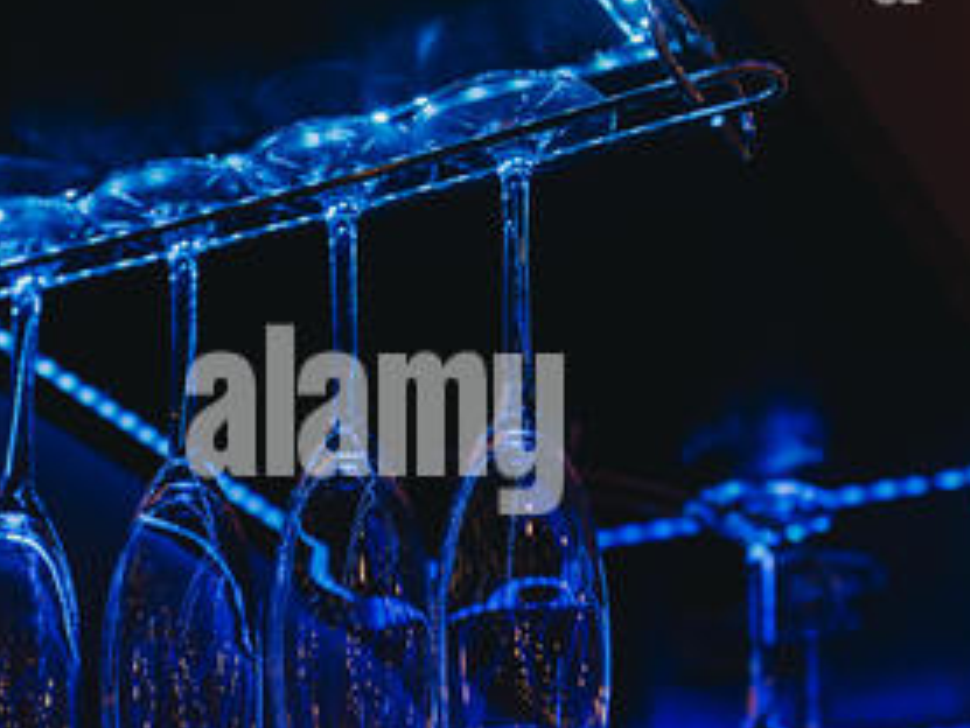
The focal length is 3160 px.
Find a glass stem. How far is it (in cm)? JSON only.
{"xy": [516, 285], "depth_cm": 96.7}
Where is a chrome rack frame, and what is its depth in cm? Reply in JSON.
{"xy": [414, 176], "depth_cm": 100.9}
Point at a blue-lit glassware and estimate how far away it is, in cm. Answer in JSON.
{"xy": [548, 530], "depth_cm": 96.8}
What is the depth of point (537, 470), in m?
0.974
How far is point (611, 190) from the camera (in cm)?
110.1
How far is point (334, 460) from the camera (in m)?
1.000
